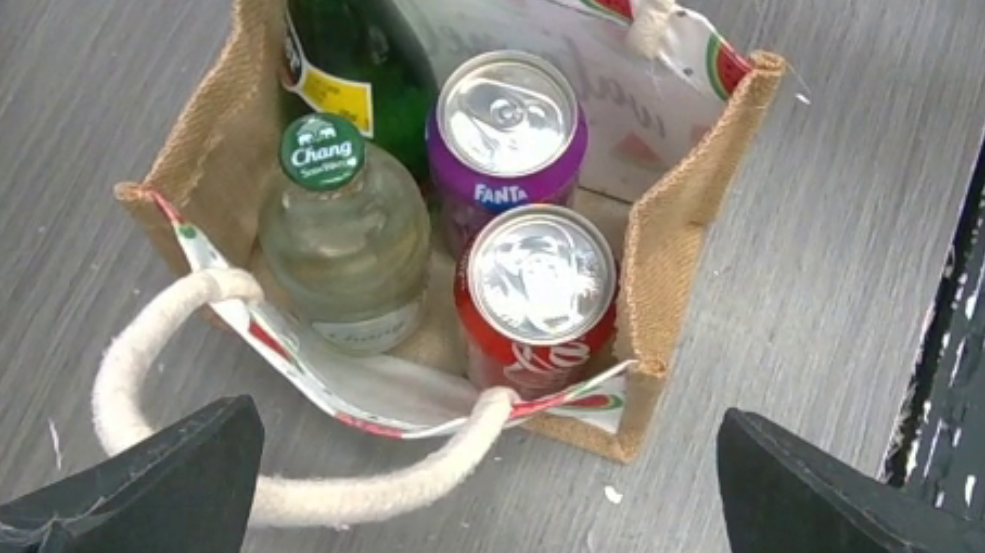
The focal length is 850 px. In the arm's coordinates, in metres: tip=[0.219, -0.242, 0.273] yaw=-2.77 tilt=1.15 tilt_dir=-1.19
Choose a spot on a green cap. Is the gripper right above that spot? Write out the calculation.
Green cap: at (322, 146)
Spot straight below the gripper: (508, 508)
Offset right in the image ≈ -0.055 m
Offset up in the image ≈ 0.099 m
Image right, in the arm's axes = (cos(yaw), sin(yaw)) = (cos(-2.77), sin(-2.77)) = (-0.932, -0.363)
Image up, in the arm's axes = (-sin(yaw), cos(yaw)) = (0.363, -0.932)
Move = offset right · image right + offset up · image up = -0.055 · (-0.932, -0.363) + 0.099 · (0.363, -0.932) = (0.087, -0.072) m
Goal = tip + move = (0.219, -0.242) + (0.087, -0.072) = (0.306, -0.314) m
Distance to move = √(0.087² + (-0.072)²) = 0.113 m
Lined up (within 0.02 m)? 0.113 ≥ 0.02, so no
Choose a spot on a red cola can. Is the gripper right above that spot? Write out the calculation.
Red cola can: at (534, 276)
Spot straight below the gripper: (508, 508)
Offset right in the image ≈ 0.011 m
Offset up in the image ≈ 0.075 m
Image right, in the arm's axes = (cos(yaw), sin(yaw)) = (cos(-2.77), sin(-2.77)) = (-0.932, -0.363)
Image up, in the arm's axes = (-sin(yaw), cos(yaw)) = (0.363, -0.932)
Move = offset right · image right + offset up · image up = 0.011 · (-0.932, -0.363) + 0.075 · (0.363, -0.932) = (0.017, -0.074) m
Goal = tip + move = (0.219, -0.242) + (0.017, -0.074) = (0.236, -0.316) m
Distance to move = √(0.017² + (-0.074)²) = 0.076 m
Lined up (within 0.02 m)? 0.076 ≥ 0.02, so no
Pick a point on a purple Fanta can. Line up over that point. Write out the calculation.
Purple Fanta can: at (506, 131)
Spot straight below the gripper: (508, 508)
Offset right in the image ≈ 0.001 m
Offset up in the image ≈ 0.134 m
Image right, in the arm's axes = (cos(yaw), sin(yaw)) = (cos(-2.77), sin(-2.77)) = (-0.932, -0.363)
Image up, in the arm's axes = (-sin(yaw), cos(yaw)) = (0.363, -0.932)
Move = offset right · image right + offset up · image up = 0.001 · (-0.932, -0.363) + 0.134 · (0.363, -0.932) = (0.048, -0.125) m
Goal = tip + move = (0.219, -0.242) + (0.048, -0.125) = (0.267, -0.367) m
Distance to move = √(0.048² + (-0.125)²) = 0.134 m
Lined up to begin with (within 0.02 m)? 0.134 ≥ 0.02, so no
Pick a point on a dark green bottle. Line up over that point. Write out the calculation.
Dark green bottle: at (356, 66)
Spot straight below the gripper: (508, 508)
Offset right in the image ≈ -0.055 m
Offset up in the image ≈ 0.153 m
Image right, in the arm's axes = (cos(yaw), sin(yaw)) = (cos(-2.77), sin(-2.77)) = (-0.932, -0.363)
Image up, in the arm's axes = (-sin(yaw), cos(yaw)) = (0.363, -0.932)
Move = offset right · image right + offset up · image up = -0.055 · (-0.932, -0.363) + 0.153 · (0.363, -0.932) = (0.107, -0.123) m
Goal = tip + move = (0.219, -0.242) + (0.107, -0.123) = (0.326, -0.365) m
Distance to move = √(0.107² + (-0.123)²) = 0.163 m
Lined up to begin with (within 0.02 m)? 0.163 ≥ 0.02, so no
